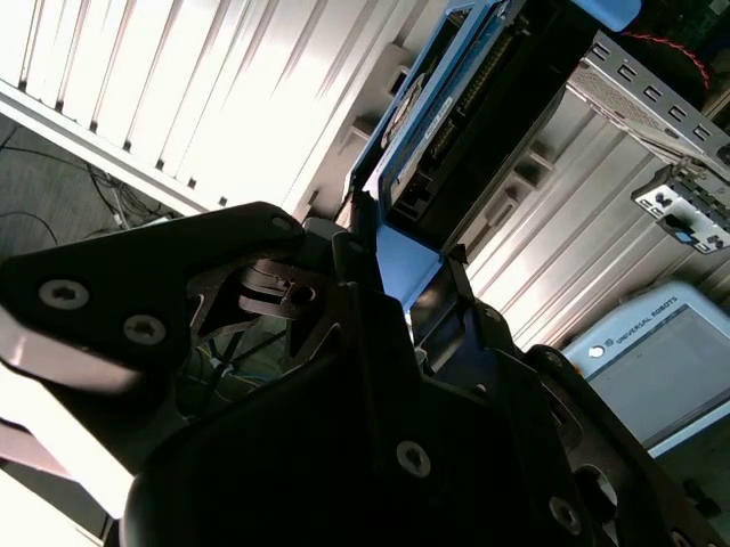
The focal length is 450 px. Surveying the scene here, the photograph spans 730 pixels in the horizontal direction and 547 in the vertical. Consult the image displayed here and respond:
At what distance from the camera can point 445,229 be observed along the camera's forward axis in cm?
13.8

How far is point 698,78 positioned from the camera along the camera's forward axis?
281 millimetres

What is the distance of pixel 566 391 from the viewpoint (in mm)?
110

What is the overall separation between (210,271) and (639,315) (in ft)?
1.808

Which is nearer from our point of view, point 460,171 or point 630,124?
point 460,171

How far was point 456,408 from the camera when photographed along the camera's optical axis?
8.5 centimetres

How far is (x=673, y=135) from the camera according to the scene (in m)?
0.303

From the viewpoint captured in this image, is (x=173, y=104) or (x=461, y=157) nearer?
(x=461, y=157)

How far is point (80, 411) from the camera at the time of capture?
63 mm

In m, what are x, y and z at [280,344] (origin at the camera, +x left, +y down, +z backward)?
(0.307, 0.271, -1.666)

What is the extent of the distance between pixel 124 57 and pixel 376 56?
25.9 centimetres

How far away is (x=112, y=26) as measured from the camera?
444 millimetres

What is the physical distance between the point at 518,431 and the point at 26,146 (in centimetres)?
175.6

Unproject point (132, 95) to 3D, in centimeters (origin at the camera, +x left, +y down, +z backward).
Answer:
(24.5, -18.7, -47.5)

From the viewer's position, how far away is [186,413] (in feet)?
0.233

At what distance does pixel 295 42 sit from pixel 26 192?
1.474m

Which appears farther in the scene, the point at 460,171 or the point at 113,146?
the point at 113,146

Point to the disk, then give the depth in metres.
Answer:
[456,114], 0.128 metres
